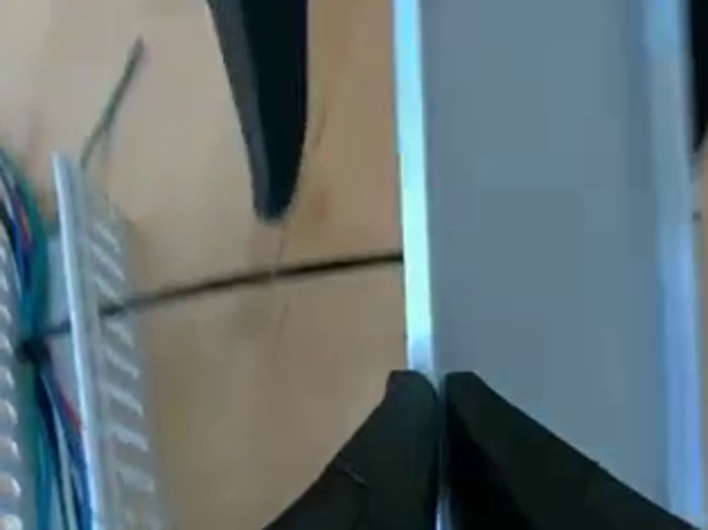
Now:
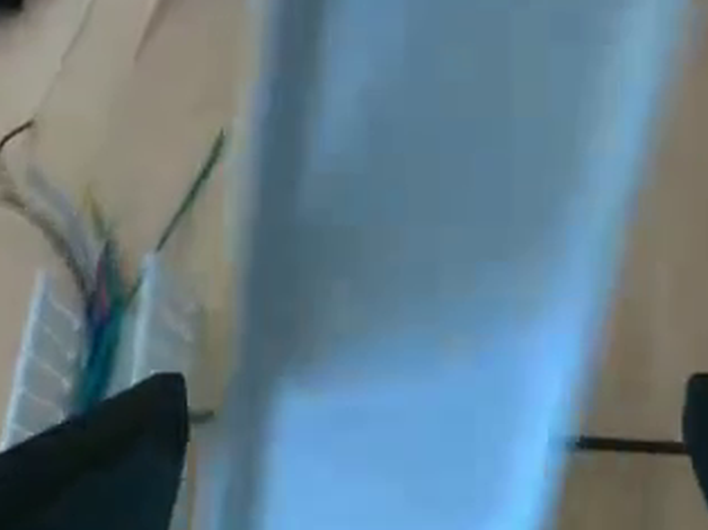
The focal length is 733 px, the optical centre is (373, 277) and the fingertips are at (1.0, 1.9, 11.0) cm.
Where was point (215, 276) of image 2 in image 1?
[143, 186]
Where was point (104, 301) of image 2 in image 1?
[26, 230]
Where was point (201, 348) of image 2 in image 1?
[129, 258]
